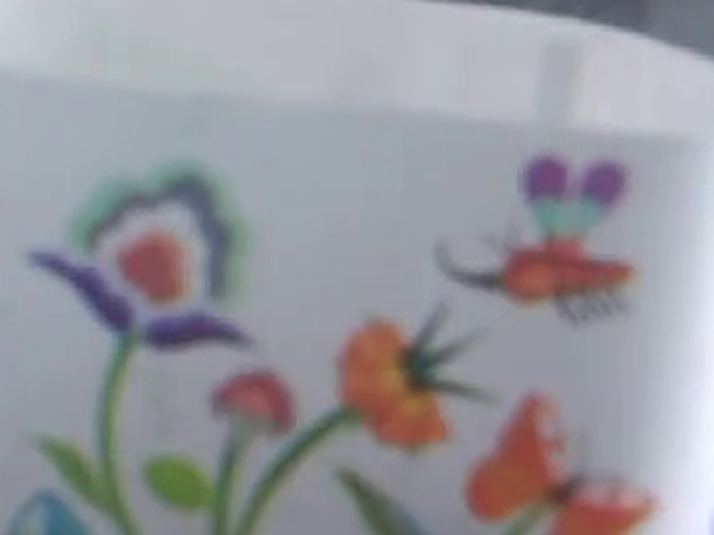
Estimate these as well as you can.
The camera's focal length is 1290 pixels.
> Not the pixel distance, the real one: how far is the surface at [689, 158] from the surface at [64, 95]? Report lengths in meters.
about 0.031m
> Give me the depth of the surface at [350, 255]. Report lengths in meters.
about 0.065m
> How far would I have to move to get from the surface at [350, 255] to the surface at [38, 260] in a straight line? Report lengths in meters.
about 0.016m
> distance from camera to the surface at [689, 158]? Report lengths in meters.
about 0.066m
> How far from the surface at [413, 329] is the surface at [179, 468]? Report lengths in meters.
about 0.014m
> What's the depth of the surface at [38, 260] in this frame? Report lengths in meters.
about 0.065m
